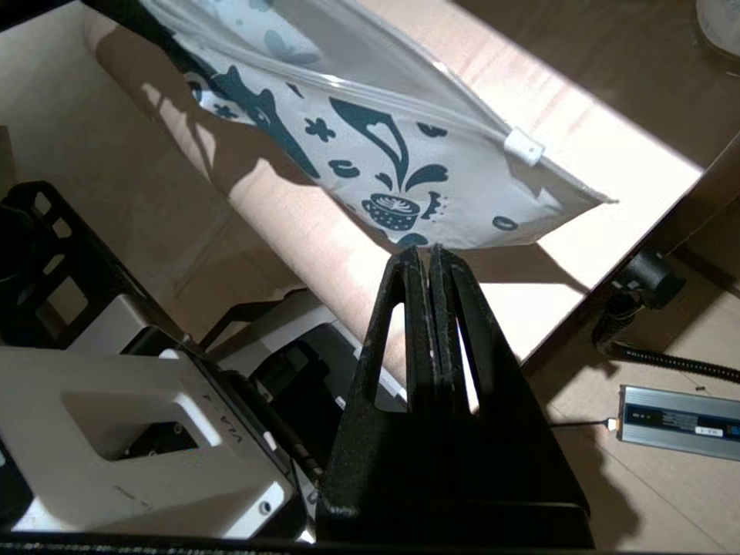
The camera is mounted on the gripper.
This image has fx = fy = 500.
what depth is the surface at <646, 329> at Approximately 94.1 centimetres.
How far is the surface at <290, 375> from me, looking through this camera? Approximately 92.4 centimetres.
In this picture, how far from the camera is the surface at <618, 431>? Close to 92.6 centimetres.
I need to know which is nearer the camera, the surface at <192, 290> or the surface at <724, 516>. Looks like the surface at <724, 516>.
